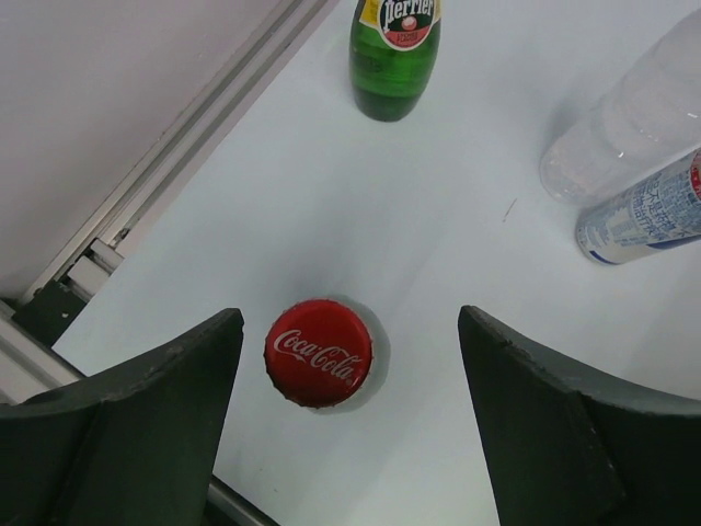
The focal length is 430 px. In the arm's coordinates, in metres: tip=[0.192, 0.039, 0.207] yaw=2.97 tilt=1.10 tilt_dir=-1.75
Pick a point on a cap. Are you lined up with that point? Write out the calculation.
Cap: at (320, 342)
Where the gripper would land if lowered straight down: (349, 320)
Offset right in the picture ≈ -0.011 m
Offset up in the picture ≈ -0.008 m
Picture right, in the arm's axes = (cos(yaw), sin(yaw)) = (cos(2.97), sin(2.97)) = (-0.985, 0.171)
Picture up, in the arm's axes = (-sin(yaw), cos(yaw)) = (-0.171, -0.985)
Move = offset right * picture right + offset up * picture up = -0.011 * (-0.985, 0.171) + (-0.008) * (-0.171, -0.985) = (0.012, 0.006) m
New position = tip + move = (0.192, 0.039) + (0.012, 0.006) = (0.204, 0.045) m
Length of the move = sqrt(0.012^2 + 0.006^2) = 0.013 m
Lined up (within 0.02 m)? 0.013 < 0.02, so yes
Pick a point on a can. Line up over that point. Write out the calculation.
Can: at (653, 218)
Where the gripper would land if lowered straight down: (349, 320)
Offset right in the picture ≈ 0.201 m
Offset up in the picture ≈ 0.075 m
Picture right, in the arm's axes = (cos(yaw), sin(yaw)) = (cos(2.97), sin(2.97)) = (-0.985, 0.171)
Picture up, in the arm's axes = (-sin(yaw), cos(yaw)) = (-0.171, -0.985)
Move = offset right * picture right + offset up * picture up = 0.201 * (-0.985, 0.171) + 0.075 * (-0.171, -0.985) = (-0.211, -0.040) m
New position = tip + move = (0.192, 0.039) + (-0.211, -0.040) = (-0.019, -0.001) m
Length of the move = sqrt((-0.211)^2 + (-0.040)^2) = 0.215 m
Lined up before moving (within 0.02 m)? 0.215 >= 0.02, so no
